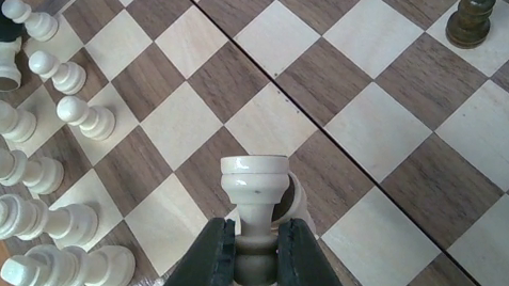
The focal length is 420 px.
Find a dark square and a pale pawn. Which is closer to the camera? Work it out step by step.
Dark square: at (430, 80), depth ≈ 16.3 cm
Pale pawn: at (67, 75), depth ≈ 20.6 cm
Compare the depths: 16.3 < 20.6
Answer: dark square
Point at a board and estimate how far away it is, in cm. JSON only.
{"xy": [447, 178], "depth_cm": 14.8}
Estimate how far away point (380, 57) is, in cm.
17.2
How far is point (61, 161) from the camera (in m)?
0.20
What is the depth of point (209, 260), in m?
0.07
